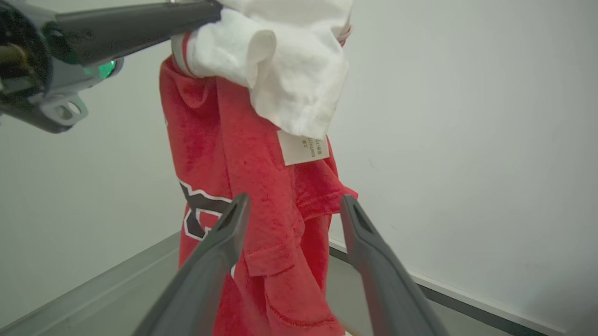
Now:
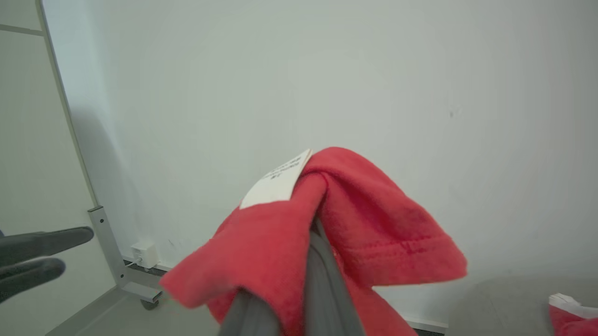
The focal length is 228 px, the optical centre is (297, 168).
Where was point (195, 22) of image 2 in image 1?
out of view
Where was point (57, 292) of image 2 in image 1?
[162, 208]
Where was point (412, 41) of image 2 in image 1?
out of view
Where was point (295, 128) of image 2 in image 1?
[412, 68]
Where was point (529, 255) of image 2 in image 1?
out of view
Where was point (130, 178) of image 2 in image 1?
hidden
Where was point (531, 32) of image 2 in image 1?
out of view
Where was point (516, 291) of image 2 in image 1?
out of view
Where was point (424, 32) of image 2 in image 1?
out of view
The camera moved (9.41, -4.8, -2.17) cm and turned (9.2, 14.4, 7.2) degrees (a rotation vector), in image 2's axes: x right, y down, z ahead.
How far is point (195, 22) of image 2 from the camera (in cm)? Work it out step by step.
Same point in image 1: out of view, so can't triangulate
Depth ~ 54.8 cm
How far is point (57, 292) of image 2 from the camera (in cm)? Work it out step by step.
Same point in image 1: (162, 208)
Lens distortion: too large to triangulate
Depth ~ 60.0 cm
